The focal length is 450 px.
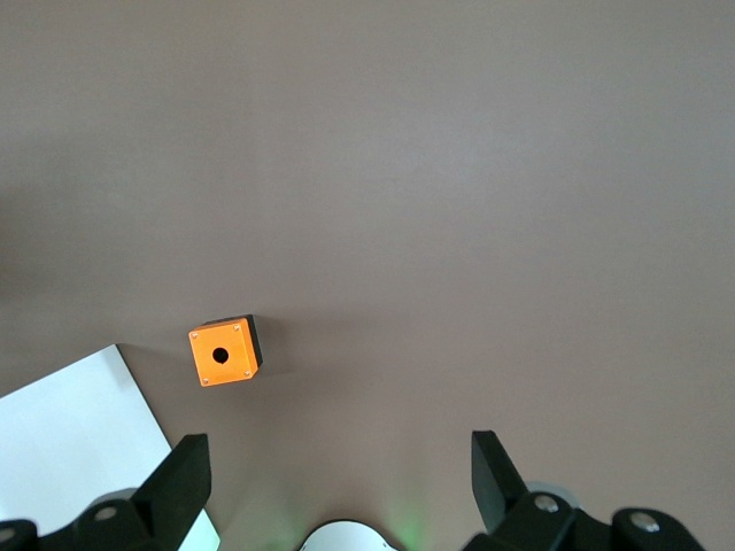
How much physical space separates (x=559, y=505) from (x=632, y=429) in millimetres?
690

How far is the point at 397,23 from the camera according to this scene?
59.5 cm

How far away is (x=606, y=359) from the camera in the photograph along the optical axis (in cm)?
65.4

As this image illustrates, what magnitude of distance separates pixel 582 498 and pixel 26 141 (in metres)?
0.98

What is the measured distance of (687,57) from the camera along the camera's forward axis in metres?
0.60

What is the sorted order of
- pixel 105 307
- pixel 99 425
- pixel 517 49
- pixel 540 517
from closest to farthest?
pixel 540 517
pixel 99 425
pixel 517 49
pixel 105 307

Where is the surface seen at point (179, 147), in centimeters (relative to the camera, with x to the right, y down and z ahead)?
(-26.7, -18.2, 62.0)

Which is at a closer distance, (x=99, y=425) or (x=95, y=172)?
(x=99, y=425)

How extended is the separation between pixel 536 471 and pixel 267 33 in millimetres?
747

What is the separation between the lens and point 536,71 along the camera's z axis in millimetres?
601

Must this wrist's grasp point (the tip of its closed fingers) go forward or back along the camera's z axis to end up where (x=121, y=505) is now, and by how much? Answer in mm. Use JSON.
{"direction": "back", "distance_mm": 60}

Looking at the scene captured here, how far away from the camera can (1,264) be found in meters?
0.64

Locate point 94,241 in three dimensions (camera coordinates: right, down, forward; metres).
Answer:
(-0.400, -0.052, 0.639)

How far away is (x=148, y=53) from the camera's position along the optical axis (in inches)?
23.77

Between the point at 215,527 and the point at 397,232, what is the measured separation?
54.5 centimetres

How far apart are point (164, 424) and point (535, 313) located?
1.905ft

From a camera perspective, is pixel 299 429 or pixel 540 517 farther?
pixel 299 429

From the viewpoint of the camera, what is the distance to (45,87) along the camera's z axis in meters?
0.61

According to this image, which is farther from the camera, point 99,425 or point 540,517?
point 99,425

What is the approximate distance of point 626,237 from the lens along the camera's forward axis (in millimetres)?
629

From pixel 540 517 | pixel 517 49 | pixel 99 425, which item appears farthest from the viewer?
pixel 517 49

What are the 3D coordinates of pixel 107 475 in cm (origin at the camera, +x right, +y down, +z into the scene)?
(-31.1, 23.5, 52.1)

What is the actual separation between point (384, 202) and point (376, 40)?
218mm

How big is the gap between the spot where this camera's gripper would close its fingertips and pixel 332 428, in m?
0.54

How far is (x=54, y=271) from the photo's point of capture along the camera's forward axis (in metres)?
0.65

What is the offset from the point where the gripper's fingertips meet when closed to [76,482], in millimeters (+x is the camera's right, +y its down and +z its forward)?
(-307, 162, 311)

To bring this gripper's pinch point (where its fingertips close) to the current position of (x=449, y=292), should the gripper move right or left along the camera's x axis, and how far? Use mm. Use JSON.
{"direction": "right", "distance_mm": 125}
